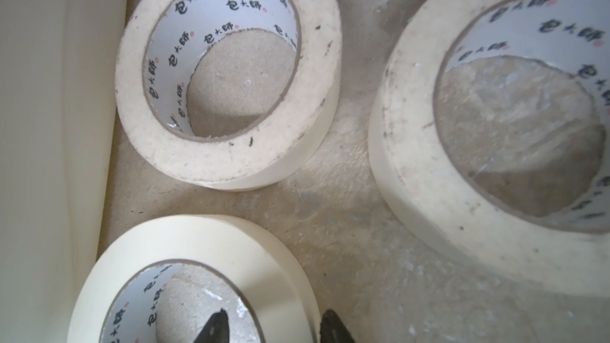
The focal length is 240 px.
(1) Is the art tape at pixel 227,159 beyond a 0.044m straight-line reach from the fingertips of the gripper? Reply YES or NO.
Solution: YES
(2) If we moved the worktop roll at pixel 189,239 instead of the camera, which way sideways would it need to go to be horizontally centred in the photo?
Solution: right
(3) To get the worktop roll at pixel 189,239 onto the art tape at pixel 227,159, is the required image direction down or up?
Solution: up
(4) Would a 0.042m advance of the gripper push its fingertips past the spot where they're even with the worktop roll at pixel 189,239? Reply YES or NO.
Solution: YES
